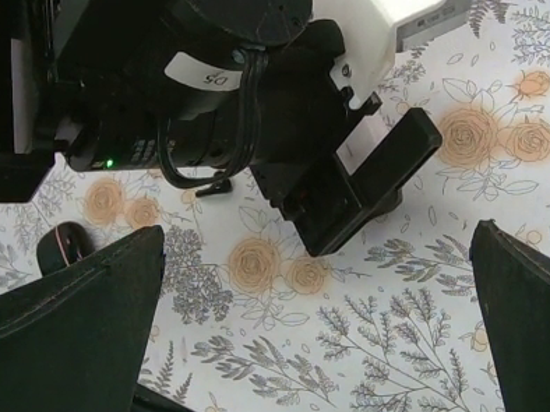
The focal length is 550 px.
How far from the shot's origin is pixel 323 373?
1.193 ft

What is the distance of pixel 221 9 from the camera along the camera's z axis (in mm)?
152

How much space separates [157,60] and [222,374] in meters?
0.273

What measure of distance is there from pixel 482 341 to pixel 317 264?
0.117 m

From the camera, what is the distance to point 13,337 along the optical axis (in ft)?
0.272

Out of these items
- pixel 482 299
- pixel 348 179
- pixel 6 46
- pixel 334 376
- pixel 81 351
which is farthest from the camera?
pixel 334 376

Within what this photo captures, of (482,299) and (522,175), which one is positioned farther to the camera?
(522,175)

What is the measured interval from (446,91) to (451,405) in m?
0.202

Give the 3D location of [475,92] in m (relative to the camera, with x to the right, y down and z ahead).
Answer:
(0.135, -0.076, 0.356)

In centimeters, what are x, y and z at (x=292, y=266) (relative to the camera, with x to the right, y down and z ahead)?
(1.3, 4.1, 38.6)

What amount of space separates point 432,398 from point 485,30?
24.5 centimetres

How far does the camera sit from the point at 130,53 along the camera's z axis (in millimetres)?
172

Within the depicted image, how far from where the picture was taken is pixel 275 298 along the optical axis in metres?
0.387

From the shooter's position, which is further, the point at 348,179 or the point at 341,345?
the point at 341,345

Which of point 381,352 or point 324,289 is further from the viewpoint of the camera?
point 324,289

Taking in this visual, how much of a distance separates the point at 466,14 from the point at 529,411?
0.176 metres

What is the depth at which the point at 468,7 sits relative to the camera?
0.224 m

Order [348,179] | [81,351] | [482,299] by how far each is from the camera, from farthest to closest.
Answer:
[348,179] → [482,299] → [81,351]

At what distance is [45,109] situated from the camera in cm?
18.5

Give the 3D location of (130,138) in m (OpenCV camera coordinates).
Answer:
(-0.054, -0.026, 0.211)

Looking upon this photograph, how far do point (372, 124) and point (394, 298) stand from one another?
0.120 meters

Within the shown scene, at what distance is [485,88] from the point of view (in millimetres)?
354

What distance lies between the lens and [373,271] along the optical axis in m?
0.362
